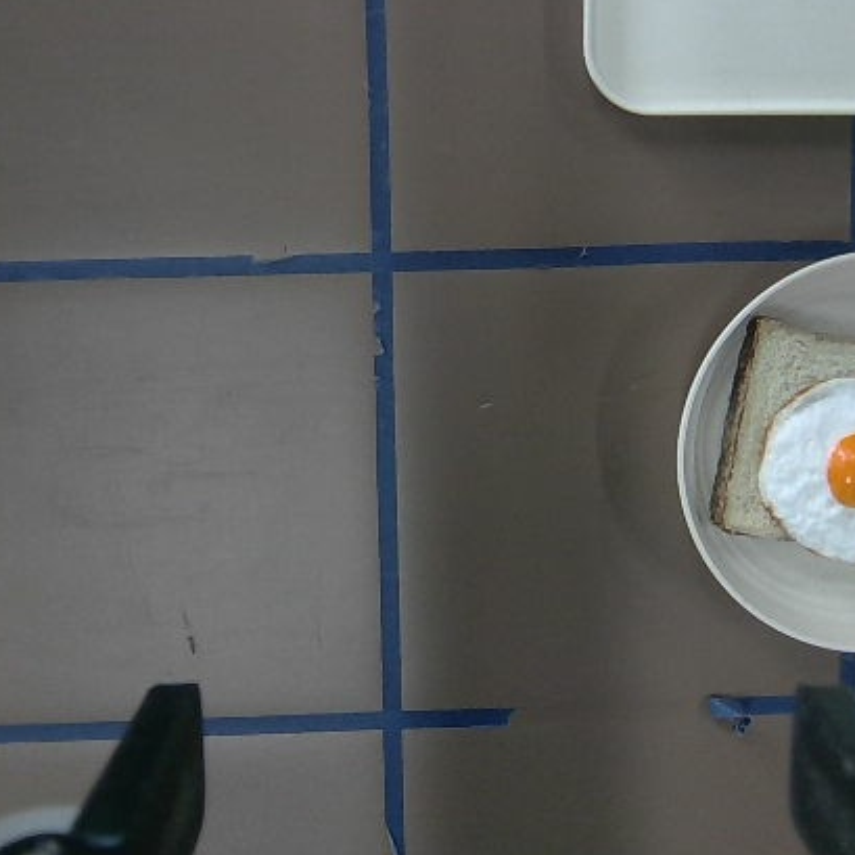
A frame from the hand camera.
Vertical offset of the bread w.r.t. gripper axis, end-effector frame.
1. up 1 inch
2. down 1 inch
1.
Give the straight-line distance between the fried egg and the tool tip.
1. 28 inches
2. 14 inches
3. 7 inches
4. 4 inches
2.
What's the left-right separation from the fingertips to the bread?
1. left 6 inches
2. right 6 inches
2.
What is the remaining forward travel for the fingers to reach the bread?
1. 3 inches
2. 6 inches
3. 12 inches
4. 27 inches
3.
